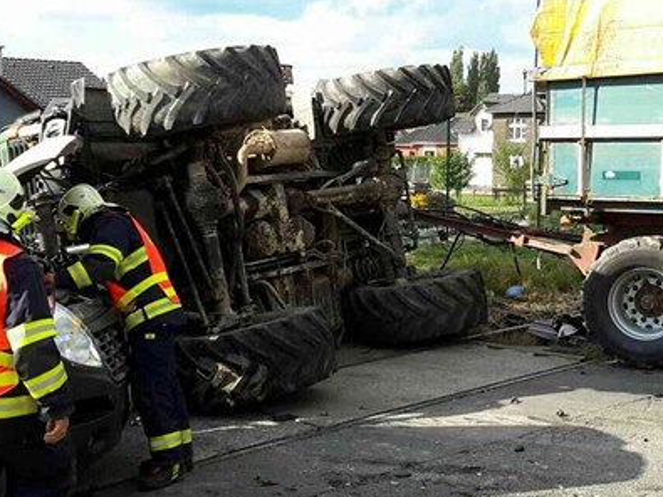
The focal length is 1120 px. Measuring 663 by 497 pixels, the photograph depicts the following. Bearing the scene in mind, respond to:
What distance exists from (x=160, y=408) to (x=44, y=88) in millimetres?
42612

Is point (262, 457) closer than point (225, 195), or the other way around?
point (262, 457)

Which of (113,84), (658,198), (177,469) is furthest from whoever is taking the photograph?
(658,198)

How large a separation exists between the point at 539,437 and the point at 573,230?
4.97 metres

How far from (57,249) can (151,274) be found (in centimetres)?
87

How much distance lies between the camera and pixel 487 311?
10.5 meters

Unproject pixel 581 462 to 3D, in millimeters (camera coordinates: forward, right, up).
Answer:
(6225, 1371, -1175)

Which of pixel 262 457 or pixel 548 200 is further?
pixel 548 200

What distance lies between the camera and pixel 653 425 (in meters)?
7.12

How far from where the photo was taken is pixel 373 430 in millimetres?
7021

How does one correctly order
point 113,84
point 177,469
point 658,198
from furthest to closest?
1. point 658,198
2. point 113,84
3. point 177,469

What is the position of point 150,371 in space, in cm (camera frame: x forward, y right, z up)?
(603, -98, -67)

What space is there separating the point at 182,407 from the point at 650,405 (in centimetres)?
340

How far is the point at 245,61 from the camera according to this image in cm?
725

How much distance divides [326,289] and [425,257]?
697 centimetres

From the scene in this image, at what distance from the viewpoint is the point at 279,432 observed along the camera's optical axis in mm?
6947

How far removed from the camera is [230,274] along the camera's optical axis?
809cm

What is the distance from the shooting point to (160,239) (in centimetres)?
792

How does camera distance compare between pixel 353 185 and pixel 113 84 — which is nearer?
pixel 113 84

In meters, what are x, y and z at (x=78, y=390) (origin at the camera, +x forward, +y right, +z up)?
(4.95, -1.13, -0.63)

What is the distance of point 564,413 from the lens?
24.4 ft

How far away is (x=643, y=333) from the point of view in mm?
9015

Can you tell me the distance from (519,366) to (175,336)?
123 inches
